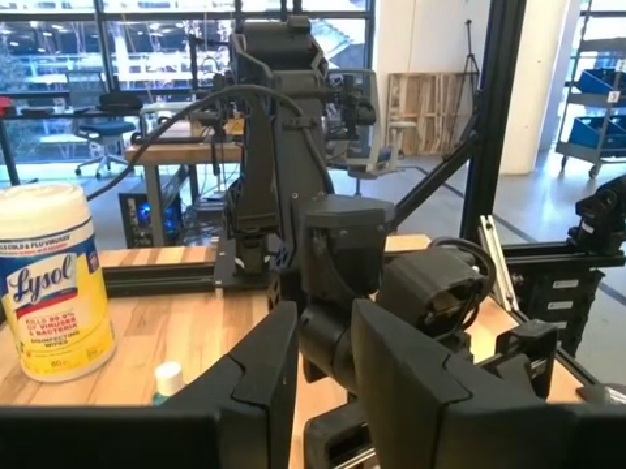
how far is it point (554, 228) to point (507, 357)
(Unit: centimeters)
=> 320
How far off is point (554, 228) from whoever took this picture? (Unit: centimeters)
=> 304
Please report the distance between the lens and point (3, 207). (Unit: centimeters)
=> 40
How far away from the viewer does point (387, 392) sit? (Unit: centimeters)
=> 8
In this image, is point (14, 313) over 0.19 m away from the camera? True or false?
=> true
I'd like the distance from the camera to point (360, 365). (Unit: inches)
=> 4
